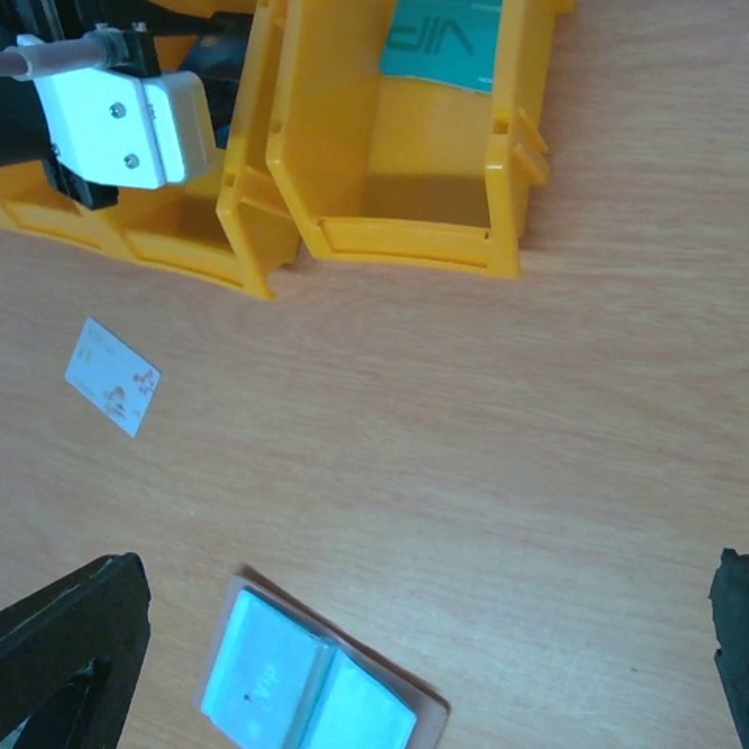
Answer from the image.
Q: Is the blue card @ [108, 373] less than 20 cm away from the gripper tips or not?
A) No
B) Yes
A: A
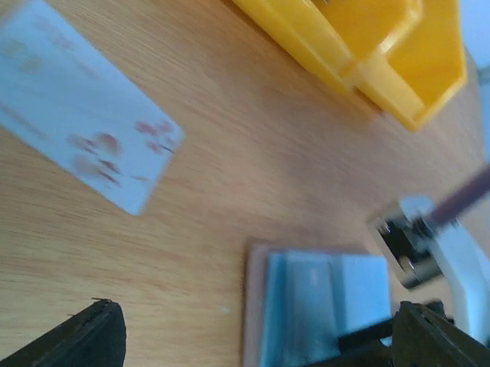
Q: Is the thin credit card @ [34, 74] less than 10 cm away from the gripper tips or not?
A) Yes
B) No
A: B
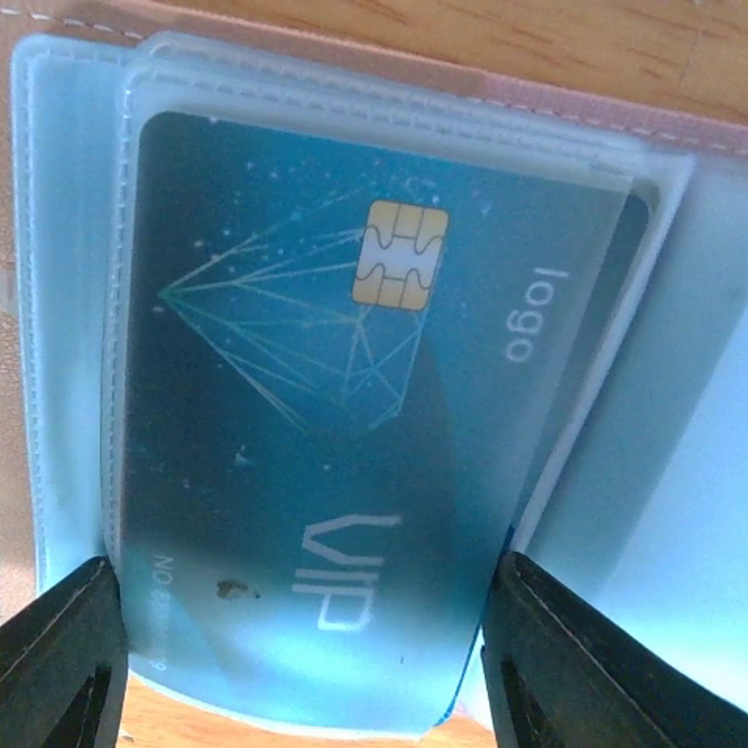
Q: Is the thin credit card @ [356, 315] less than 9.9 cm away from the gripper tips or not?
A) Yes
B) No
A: A
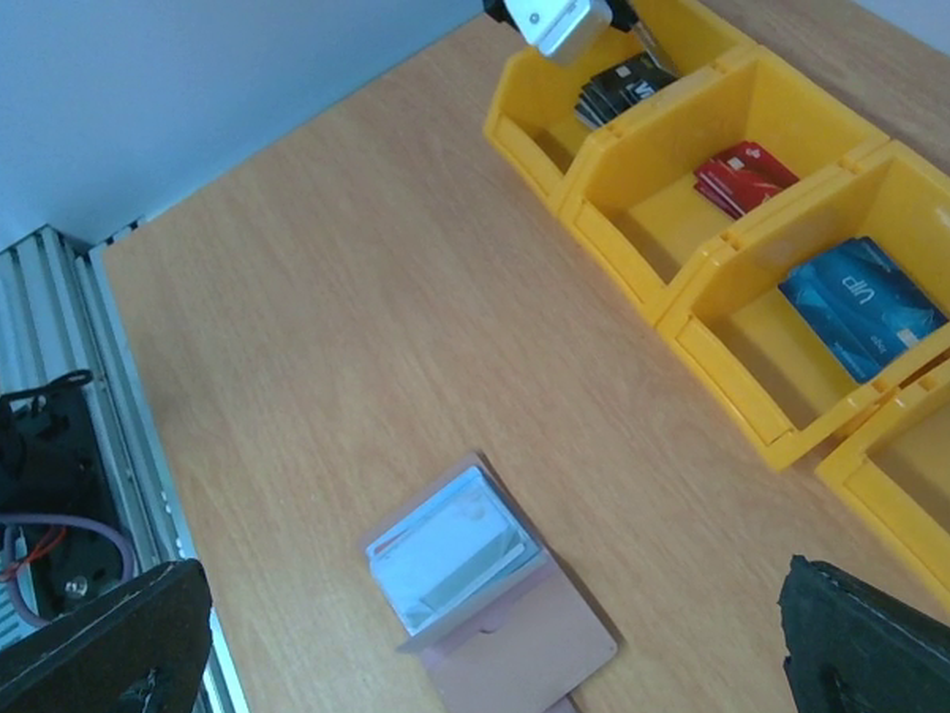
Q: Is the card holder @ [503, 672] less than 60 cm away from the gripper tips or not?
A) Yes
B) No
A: A
